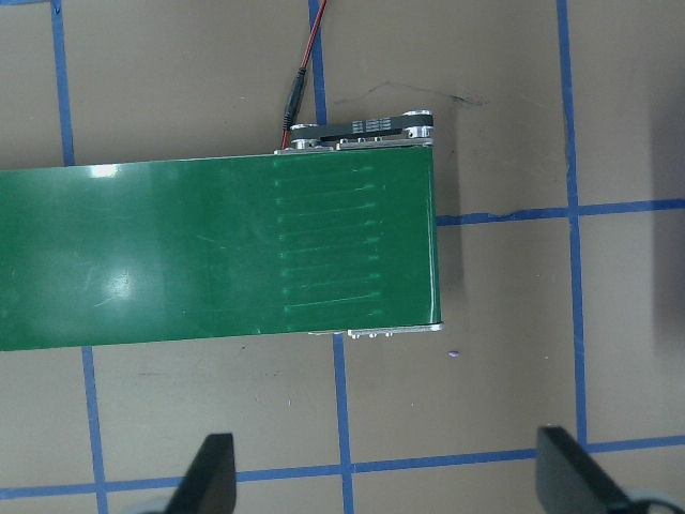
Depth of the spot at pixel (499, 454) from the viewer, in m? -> 0.492 meters
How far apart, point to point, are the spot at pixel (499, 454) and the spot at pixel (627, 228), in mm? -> 255 millimeters
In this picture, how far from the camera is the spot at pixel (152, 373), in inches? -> 18.9 inches
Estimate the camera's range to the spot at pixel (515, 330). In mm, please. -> 485 millimeters
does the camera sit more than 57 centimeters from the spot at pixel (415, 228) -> no
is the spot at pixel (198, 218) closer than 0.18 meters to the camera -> no
